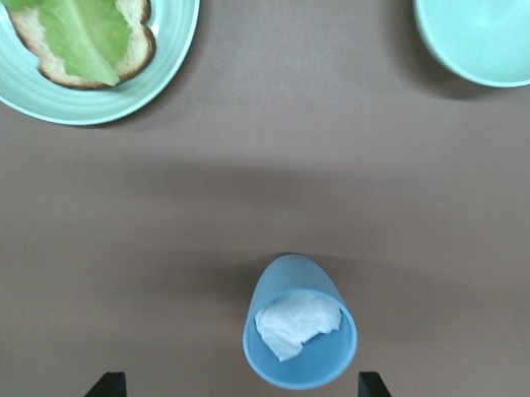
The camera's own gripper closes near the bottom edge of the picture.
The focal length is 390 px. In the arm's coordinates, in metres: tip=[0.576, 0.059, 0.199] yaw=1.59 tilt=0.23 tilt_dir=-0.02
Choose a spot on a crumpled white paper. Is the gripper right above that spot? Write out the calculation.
Crumpled white paper: pixel (294, 324)
Where the gripper would land: (258, 229)
Gap right in the image: about 0.030 m
Gap up in the image: about -0.064 m
Image right, in the arm's axes = (cos(yaw), sin(yaw)) = (cos(1.59), sin(1.59)) = (-0.019, 1.000)
Image up, in the arm's axes = (-sin(yaw), cos(yaw)) = (-1.000, -0.019)
Move = gap right * image right + gap up * image up = 0.030 * (-0.019, 1.000) + (-0.064) * (-1.000, -0.019) = (0.063, 0.031) m
Target = tip + move = (0.576, 0.059) + (0.063, 0.031) = (0.639, 0.090) m
Length of the move = sqrt(0.063^2 + 0.031^2) = 0.070 m
Lined up (within 0.02 m)? 0.070 >= 0.02, so no
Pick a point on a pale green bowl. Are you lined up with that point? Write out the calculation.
Pale green bowl: pixel (499, 36)
Where the gripper would land: (258, 229)
Gap right in the image: about 0.189 m
Gap up in the image: about 0.155 m
Image right, in the arm's axes = (cos(yaw), sin(yaw)) = (cos(1.59), sin(1.59)) = (-0.019, 1.000)
Image up, in the arm's axes = (-sin(yaw), cos(yaw)) = (-1.000, -0.019)
Move = gap right * image right + gap up * image up = 0.189 * (-0.019, 1.000) + 0.155 * (-1.000, -0.019) = (-0.159, 0.186) m
Target = tip + move = (0.576, 0.059) + (-0.159, 0.186) = (0.417, 0.245) m
Length of the move = sqrt((-0.159)^2 + 0.186^2) = 0.245 m
Lined up (within 0.02 m)? 0.245 >= 0.02, so no
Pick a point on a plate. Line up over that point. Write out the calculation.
Plate: pixel (175, 45)
Where the gripper would land: (258, 229)
Gap right in the image: about -0.059 m
Gap up in the image: about 0.153 m
Image right, in the arm's axes = (cos(yaw), sin(yaw)) = (cos(1.59), sin(1.59)) = (-0.019, 1.000)
Image up, in the arm's axes = (-sin(yaw), cos(yaw)) = (-1.000, -0.019)
Move = gap right * image right + gap up * image up = -0.059 * (-0.019, 1.000) + 0.153 * (-1.000, -0.019) = (-0.152, -0.062) m
Target = tip + move = (0.576, 0.059) + (-0.152, -0.062) = (0.424, -0.003) m
Length of the move = sqrt((-0.152)^2 + (-0.062)^2) = 0.164 m
Lined up to begin with (within 0.02 m)? 0.164 >= 0.02, so no
